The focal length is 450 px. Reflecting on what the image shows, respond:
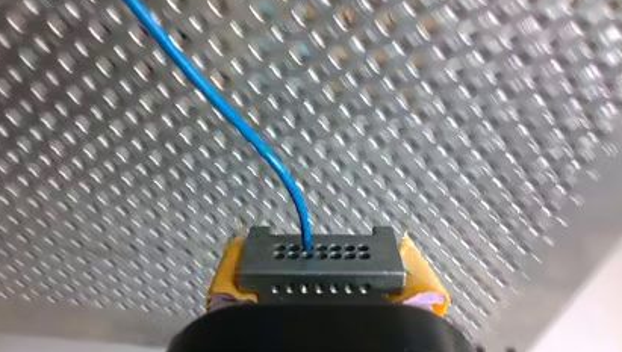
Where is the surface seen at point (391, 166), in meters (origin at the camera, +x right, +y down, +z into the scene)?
(0.049, -0.006, 0.278)

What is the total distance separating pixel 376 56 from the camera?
23.3cm

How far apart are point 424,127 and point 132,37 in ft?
0.531

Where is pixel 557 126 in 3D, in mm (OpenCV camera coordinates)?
(137, -28, 253)

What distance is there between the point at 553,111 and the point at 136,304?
346 millimetres

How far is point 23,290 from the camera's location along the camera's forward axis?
0.385m

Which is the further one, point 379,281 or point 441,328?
point 379,281

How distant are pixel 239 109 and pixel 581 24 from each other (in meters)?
0.176

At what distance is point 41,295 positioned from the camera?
388mm

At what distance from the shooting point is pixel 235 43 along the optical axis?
23.2 cm

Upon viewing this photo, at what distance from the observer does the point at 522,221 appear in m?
0.303

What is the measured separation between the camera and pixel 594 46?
22.3cm

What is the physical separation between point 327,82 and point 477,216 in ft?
0.461

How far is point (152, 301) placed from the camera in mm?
386

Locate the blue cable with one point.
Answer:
(220,109)

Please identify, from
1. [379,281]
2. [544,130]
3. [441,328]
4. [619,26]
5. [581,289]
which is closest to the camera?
[441,328]

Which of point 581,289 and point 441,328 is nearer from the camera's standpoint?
point 441,328

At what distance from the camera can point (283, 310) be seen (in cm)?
8.8

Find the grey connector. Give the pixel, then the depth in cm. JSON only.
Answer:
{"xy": [321, 260], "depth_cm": 12.5}
